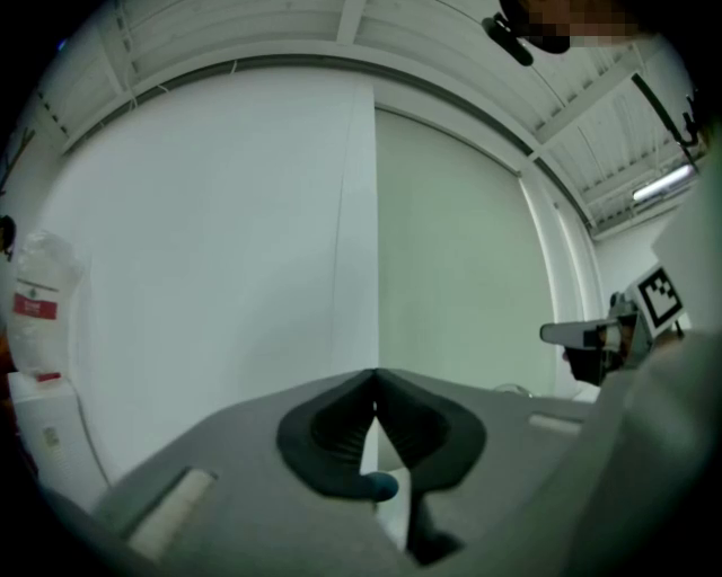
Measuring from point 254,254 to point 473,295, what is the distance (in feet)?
2.47

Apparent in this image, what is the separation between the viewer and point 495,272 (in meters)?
0.71

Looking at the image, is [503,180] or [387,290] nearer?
[387,290]

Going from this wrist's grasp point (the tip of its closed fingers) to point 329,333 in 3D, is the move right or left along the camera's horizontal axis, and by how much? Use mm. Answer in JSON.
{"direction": "left", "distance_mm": 79}

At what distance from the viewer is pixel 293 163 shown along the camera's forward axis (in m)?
0.40

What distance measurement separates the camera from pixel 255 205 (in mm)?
348

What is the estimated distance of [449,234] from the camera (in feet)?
2.17

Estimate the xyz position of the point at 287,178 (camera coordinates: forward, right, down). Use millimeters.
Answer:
(383, -204, -290)

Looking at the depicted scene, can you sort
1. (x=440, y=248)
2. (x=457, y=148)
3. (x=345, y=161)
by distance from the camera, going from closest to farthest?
(x=345, y=161)
(x=440, y=248)
(x=457, y=148)

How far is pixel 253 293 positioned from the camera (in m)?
0.32

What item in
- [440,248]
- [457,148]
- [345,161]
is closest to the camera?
[345,161]

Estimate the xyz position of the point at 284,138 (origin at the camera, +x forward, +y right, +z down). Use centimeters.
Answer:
(41.0, -25.4, -48.0)

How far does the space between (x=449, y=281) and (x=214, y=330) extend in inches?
28.28

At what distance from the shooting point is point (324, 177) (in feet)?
1.35

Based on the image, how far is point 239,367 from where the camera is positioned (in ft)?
0.92

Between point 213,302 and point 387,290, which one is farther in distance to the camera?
point 387,290

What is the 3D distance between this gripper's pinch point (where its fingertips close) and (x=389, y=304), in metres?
0.41

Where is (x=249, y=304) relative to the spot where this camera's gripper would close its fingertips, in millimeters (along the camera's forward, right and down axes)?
(199, -241, -19)

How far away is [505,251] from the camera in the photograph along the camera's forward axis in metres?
0.79

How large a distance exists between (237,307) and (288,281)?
120mm

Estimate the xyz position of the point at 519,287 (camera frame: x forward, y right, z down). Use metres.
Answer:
(0.761, 0.870, 0.001)

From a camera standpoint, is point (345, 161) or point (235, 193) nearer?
point (235, 193)

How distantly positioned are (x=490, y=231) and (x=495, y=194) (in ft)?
1.46

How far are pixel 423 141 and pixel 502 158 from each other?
1051 mm

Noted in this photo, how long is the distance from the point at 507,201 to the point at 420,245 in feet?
3.46

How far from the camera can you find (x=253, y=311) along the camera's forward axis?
30.8 centimetres

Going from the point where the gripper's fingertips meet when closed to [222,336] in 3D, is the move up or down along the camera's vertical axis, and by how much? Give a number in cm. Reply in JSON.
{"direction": "down", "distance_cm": 4.6}
